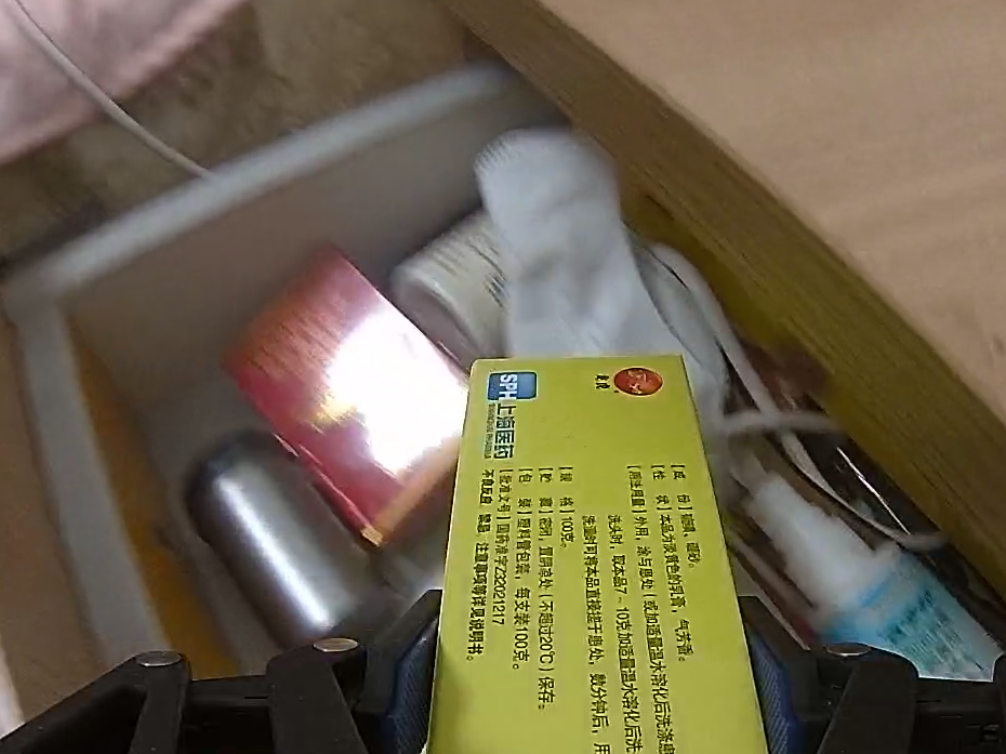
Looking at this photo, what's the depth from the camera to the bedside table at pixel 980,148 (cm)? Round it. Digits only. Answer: 15
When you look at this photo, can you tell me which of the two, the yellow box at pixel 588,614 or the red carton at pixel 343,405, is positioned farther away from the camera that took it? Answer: red carton
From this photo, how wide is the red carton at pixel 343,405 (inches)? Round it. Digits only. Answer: 2
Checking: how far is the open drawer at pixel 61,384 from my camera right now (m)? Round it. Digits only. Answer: 0.18
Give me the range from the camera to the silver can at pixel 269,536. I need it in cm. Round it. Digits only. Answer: 20
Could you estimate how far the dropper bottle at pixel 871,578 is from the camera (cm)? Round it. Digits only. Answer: 22
